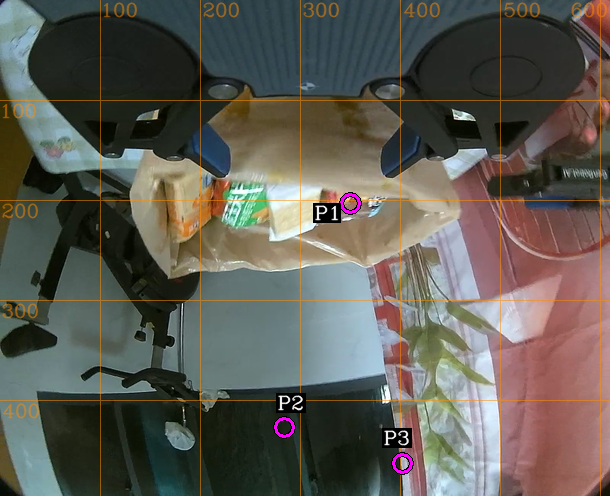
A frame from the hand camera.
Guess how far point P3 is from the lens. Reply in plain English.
The camera sees point P3 at a depth of 691 millimetres.
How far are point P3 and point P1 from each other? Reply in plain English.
Point P3 and point P1 sit about 886 millimetres from each other.
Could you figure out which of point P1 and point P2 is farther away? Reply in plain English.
Seen from the camera, of point P1 and point P2 the further one is point P2.
